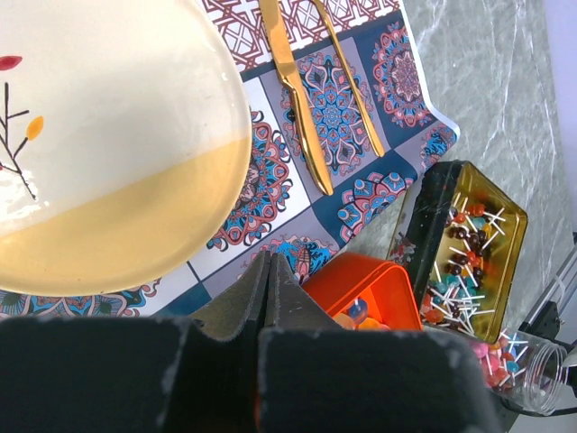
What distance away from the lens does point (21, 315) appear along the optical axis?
0.203 m

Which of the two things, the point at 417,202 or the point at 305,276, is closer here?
the point at 305,276

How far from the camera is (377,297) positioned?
0.362m

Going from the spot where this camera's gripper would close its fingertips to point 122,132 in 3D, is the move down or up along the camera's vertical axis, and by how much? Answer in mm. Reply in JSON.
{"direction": "up", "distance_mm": 71}

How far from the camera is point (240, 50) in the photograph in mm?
262

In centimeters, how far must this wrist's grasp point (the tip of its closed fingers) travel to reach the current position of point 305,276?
15.4

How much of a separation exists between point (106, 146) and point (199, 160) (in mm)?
59

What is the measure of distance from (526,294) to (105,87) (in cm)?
65.9

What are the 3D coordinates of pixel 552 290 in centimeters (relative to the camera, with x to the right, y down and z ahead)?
(48.1, 13.1, 63.3)

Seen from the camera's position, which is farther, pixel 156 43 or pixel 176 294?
pixel 176 294

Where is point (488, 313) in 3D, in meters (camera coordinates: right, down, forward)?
(0.250, 0.118, 0.435)

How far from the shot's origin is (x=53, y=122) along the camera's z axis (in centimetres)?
19.8

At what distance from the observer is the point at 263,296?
3.78 inches

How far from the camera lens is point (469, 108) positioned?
1.448ft

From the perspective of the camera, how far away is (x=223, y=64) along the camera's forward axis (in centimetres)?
24.6

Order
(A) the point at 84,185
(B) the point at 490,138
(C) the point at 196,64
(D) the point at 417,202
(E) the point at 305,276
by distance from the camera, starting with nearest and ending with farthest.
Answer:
(A) the point at 84,185 < (C) the point at 196,64 < (E) the point at 305,276 < (D) the point at 417,202 < (B) the point at 490,138

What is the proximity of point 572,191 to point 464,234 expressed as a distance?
399mm

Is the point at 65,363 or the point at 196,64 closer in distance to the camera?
the point at 65,363

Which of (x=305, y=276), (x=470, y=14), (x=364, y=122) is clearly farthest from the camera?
(x=470, y=14)

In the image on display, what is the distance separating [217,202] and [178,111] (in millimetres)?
67

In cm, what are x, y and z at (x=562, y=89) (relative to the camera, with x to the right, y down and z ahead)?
(46.1, -21.6, 58.6)

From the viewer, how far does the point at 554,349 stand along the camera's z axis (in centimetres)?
43.3

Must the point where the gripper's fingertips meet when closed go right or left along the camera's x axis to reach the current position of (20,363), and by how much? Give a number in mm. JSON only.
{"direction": "left", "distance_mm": 18}

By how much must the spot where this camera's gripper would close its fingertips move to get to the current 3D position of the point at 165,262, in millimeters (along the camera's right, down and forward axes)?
(-76, 12, 88)

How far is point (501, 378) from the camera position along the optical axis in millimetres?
440

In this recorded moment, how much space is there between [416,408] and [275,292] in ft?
0.230

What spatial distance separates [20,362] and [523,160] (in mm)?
642
